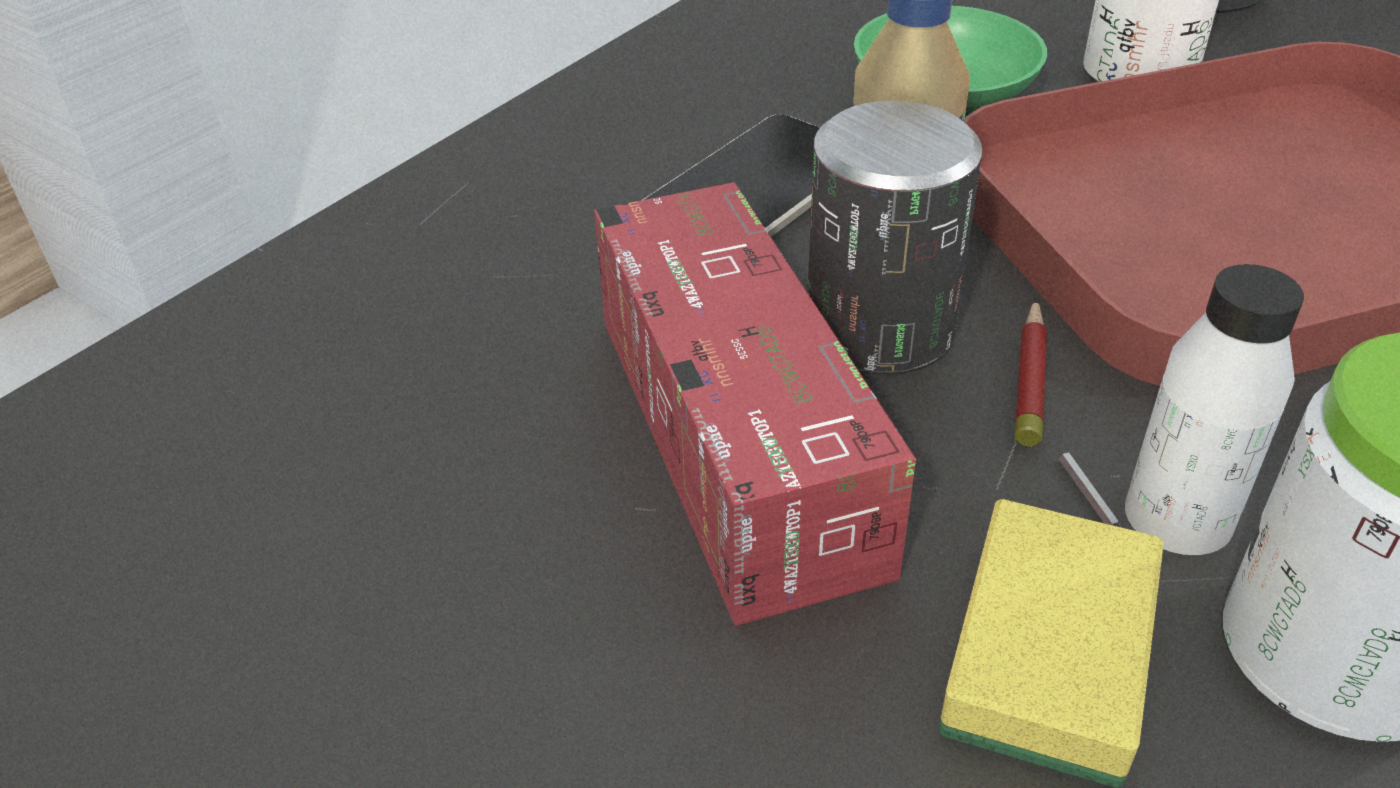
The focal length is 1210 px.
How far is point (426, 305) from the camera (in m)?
0.633
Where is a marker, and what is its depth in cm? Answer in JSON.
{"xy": [1031, 379], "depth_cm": 56.0}
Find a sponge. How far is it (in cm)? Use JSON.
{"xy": [1056, 643], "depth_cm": 43.2}
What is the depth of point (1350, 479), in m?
0.374
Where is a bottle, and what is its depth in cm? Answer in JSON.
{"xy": [1216, 412], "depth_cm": 44.6}
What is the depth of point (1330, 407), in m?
0.383
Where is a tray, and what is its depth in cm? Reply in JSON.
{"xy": [1204, 196], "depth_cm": 68.7}
